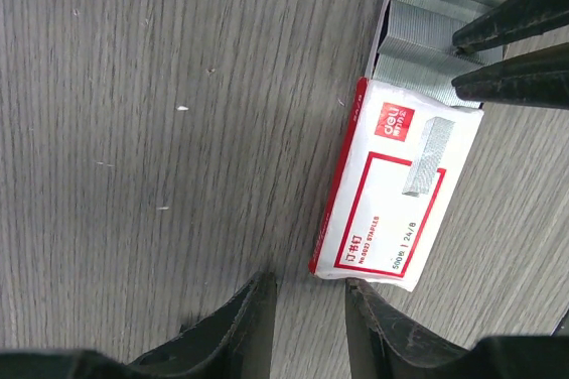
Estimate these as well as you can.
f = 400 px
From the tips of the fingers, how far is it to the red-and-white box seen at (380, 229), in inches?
~1.4 in.
